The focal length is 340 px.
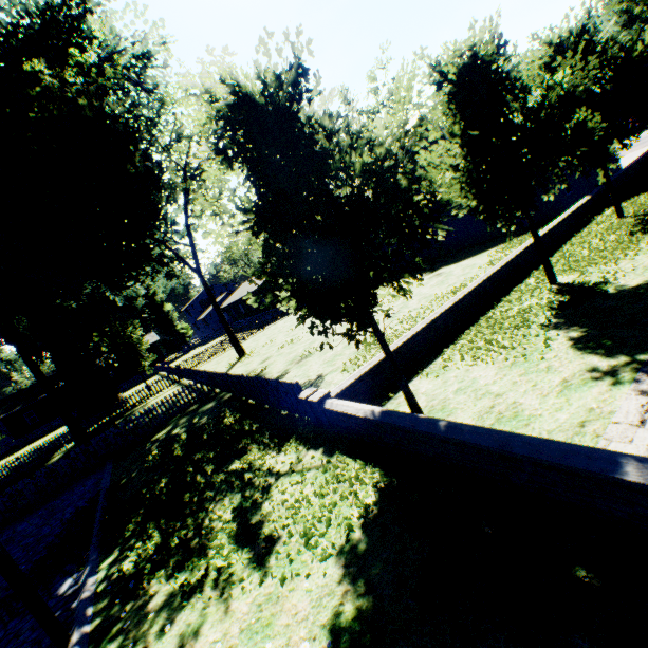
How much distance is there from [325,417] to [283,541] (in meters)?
3.06

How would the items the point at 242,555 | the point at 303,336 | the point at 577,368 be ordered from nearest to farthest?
the point at 242,555, the point at 577,368, the point at 303,336

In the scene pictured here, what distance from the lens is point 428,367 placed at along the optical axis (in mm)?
9335

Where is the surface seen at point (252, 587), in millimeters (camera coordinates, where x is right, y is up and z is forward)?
(-1093, -3969, 5095)

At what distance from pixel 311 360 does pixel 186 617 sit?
36.2ft

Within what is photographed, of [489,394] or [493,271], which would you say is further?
[493,271]

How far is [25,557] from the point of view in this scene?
391 inches

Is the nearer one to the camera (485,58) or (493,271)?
(485,58)

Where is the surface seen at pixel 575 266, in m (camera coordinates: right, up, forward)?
(8.08, 1.84, 11.05)

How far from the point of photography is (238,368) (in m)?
22.7

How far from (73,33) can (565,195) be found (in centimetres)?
3497

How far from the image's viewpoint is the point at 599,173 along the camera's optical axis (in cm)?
1445

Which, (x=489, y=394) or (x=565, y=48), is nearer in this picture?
(x=489, y=394)

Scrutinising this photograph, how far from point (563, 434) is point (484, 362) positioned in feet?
10.5

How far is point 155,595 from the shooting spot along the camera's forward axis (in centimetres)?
588

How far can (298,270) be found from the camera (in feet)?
21.5

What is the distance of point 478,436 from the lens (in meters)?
4.65

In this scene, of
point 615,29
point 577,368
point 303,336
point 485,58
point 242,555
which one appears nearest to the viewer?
point 242,555

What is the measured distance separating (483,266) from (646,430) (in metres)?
13.8

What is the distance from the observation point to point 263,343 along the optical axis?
2820 centimetres

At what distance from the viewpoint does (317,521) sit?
5.71m

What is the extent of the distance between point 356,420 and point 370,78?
44.0 metres

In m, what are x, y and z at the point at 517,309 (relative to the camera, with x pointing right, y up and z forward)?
(5.58, 0.42, 9.90)
